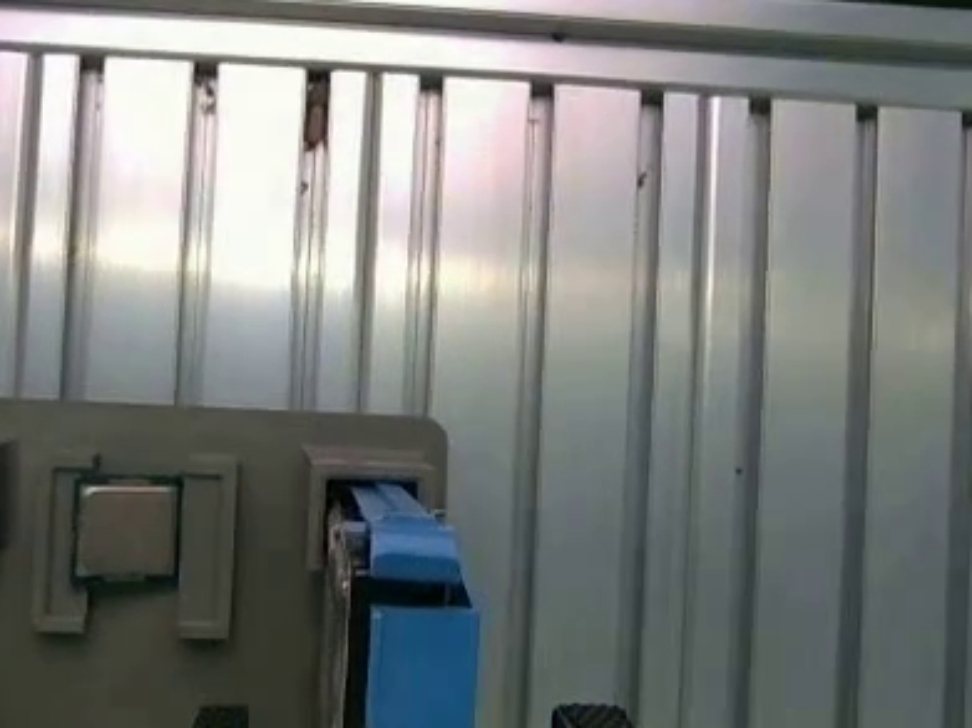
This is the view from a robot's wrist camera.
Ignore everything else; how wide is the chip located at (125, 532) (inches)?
My estimate is 1.3 inches.
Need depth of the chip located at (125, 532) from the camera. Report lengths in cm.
32.5 centimeters, roughly.
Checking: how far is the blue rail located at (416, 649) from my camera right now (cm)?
Roughly 18.5 centimeters from the viewpoint.
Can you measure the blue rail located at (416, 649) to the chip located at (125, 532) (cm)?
Just about 16.4 centimeters.
